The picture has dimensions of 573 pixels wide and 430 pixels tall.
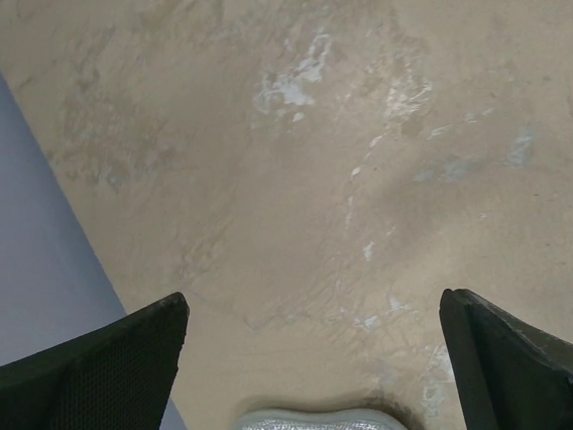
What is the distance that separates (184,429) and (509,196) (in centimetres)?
31.7

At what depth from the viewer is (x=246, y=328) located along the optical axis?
12.96 inches

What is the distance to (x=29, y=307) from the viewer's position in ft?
1.162

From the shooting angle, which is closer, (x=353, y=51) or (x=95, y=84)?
(x=353, y=51)

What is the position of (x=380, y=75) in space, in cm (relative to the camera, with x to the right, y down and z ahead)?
(5.8, -8.5, 25.9)

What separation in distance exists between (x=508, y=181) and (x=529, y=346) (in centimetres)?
17.0

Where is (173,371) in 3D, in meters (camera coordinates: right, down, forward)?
(-0.035, 0.049, 0.138)

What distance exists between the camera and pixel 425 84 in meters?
0.247

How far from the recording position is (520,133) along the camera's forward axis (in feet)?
0.741

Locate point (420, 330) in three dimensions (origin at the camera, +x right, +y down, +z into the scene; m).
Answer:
(0.086, 0.074, 0.267)

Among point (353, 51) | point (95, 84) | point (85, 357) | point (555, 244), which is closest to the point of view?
point (85, 357)

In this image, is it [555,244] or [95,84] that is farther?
[95,84]

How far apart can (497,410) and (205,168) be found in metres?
0.265

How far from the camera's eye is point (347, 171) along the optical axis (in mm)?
276

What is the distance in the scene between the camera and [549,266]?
0.226 metres

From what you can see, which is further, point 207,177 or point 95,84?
point 95,84

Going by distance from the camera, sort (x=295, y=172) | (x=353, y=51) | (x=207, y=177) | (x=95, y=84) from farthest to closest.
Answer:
(x=95, y=84)
(x=207, y=177)
(x=295, y=172)
(x=353, y=51)

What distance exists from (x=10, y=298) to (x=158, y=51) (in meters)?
0.213

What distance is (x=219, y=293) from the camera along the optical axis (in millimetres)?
337

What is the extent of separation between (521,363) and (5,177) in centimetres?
41.7

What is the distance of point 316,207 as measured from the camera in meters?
0.290

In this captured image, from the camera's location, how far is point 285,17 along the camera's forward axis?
283 millimetres

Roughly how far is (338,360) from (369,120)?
0.537 feet
